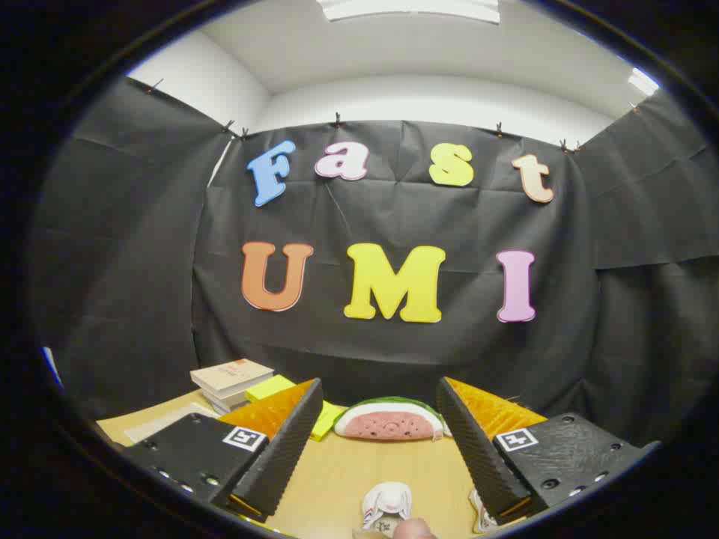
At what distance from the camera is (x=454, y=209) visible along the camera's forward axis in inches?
33.46

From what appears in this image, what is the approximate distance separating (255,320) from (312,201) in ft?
1.983

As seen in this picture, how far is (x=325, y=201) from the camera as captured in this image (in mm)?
943

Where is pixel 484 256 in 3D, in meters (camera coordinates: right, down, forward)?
(0.462, -0.058, 0.808)

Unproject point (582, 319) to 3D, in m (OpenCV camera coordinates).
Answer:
(0.938, 0.245, 0.671)

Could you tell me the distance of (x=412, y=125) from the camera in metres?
0.919

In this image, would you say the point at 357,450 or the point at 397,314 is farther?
the point at 397,314

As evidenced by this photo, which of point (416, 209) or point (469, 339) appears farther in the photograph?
point (416, 209)

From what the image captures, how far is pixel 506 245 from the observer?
798mm

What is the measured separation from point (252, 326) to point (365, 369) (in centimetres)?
49.8

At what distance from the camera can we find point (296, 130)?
3.339 feet

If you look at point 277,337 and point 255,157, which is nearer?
point 277,337

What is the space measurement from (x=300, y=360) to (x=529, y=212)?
1.148m

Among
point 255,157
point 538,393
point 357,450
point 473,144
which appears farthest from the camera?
point 255,157

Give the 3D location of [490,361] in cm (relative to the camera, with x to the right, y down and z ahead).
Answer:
(47.8, 39.4, 73.7)

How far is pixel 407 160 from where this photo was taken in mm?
904

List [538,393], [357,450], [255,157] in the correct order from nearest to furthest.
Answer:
[357,450], [538,393], [255,157]

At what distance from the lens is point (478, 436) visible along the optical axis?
6.7 centimetres

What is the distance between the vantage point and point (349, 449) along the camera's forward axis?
0.456 m

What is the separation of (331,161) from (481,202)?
66.8cm

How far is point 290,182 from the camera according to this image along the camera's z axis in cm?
98.4

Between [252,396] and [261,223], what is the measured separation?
787mm

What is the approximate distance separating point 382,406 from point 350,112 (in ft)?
4.720
